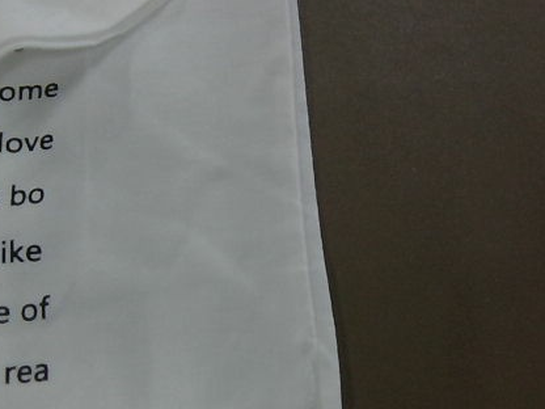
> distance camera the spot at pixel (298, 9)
9.9 in
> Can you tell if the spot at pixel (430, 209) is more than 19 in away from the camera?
nope
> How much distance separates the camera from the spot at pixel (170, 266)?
9.0 in
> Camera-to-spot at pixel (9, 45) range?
9.8 in
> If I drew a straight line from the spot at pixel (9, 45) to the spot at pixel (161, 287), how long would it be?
4.6 in
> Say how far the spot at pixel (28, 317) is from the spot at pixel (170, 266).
2.2 in
